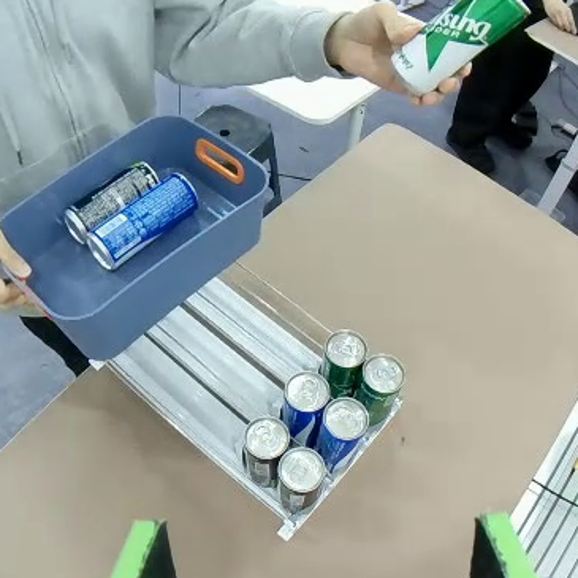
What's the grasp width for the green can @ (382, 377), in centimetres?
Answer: 4.7 cm
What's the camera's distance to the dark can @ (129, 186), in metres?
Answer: 0.627 m
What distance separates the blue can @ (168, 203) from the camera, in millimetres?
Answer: 625 mm
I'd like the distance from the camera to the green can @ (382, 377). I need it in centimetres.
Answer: 66.4 cm
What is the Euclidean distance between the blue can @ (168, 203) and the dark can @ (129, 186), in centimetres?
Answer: 5.7 cm
